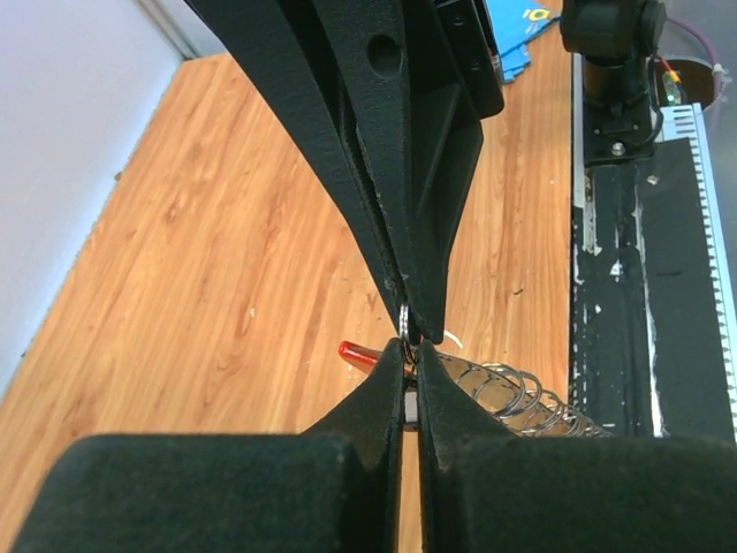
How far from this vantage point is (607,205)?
1.577 ft

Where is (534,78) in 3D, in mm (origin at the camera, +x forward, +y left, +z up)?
(605, -208, 247)

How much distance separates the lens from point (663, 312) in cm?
40.6

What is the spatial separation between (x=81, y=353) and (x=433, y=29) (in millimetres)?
683

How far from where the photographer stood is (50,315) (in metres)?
0.74

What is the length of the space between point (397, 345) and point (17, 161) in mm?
802

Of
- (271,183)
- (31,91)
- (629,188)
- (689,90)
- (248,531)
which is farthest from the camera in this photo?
(31,91)

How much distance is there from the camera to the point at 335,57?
0.415 ft

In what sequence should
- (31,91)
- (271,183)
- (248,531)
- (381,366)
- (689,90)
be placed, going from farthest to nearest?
(31,91) > (271,183) > (689,90) > (381,366) > (248,531)

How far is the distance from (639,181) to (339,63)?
45.5 cm

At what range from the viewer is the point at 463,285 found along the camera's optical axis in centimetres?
50.1

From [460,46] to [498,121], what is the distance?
1.574 ft

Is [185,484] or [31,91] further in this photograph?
[31,91]

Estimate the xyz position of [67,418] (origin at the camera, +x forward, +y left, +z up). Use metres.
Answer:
(0.623, 0.359, -0.171)

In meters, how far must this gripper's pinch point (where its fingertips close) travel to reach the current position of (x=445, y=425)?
0.07

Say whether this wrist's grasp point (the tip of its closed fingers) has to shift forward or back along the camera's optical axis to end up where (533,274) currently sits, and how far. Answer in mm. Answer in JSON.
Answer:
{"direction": "forward", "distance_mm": 326}

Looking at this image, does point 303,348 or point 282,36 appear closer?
point 282,36

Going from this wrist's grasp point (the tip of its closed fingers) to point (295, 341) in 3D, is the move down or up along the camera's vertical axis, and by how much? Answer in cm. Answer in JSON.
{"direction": "down", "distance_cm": 5.1}

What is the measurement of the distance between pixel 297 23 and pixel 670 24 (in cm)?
63.1

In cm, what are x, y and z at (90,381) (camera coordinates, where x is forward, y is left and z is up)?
(63.9, 34.1, -13.0)

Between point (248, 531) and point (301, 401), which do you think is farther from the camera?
point (301, 401)

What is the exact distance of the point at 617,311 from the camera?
42.5 centimetres

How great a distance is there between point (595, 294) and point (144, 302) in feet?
1.81

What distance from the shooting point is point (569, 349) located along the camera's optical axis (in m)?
0.43

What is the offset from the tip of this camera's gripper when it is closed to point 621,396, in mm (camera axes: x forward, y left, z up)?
(241, -195, -79)

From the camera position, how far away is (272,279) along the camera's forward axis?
1.991 ft

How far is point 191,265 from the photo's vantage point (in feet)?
2.21
